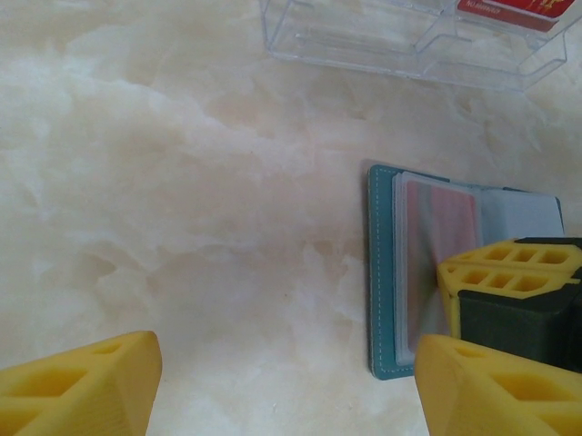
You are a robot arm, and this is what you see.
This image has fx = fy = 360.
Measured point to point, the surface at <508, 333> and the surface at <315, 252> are 8.2 centimeters apart.
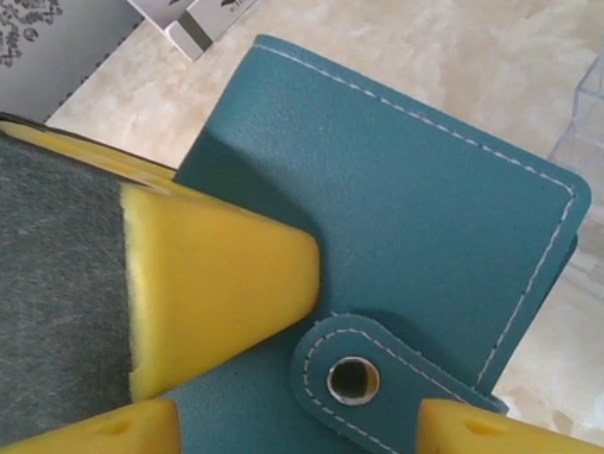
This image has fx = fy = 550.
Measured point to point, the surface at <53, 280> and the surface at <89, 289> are 0.6 centimeters apart.
